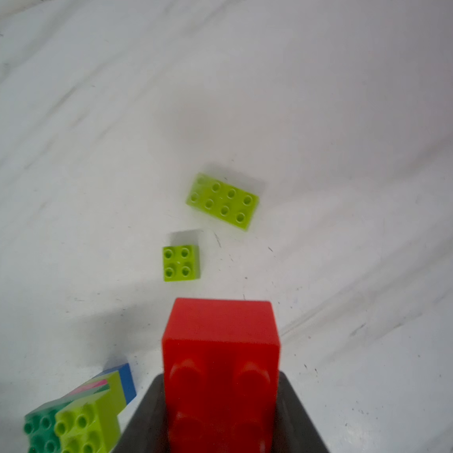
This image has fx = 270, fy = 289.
1. To get to the red lego brick near <222, 346>, what vertical direction in the photo does the lime rectangular brick near <214, 198> need to move in?
[A] up
[B] down
B
2. Is the lime rectangular brick near <214, 198> too wide for the jaws at an opening of 55 millimetres?
[A] No
[B] Yes
A
3. With the lime rectangular brick near <214, 198> as the destination, does the red lego brick near <222, 346> travel closer to the camera or farther from the camera?
[A] closer
[B] farther
B
